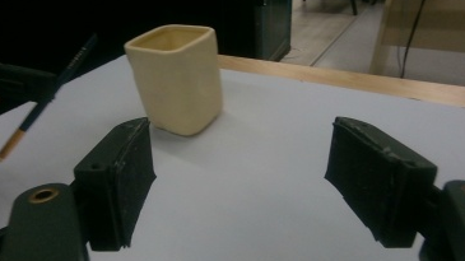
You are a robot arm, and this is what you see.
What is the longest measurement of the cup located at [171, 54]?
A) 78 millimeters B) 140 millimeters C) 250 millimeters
B)

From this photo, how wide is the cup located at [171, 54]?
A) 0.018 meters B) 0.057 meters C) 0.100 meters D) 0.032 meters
C)

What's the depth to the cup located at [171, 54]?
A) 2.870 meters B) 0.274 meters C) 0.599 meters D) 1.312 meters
B)

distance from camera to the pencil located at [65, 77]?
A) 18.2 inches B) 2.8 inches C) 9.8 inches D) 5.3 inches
C)

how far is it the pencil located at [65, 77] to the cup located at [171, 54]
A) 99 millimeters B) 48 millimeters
A)

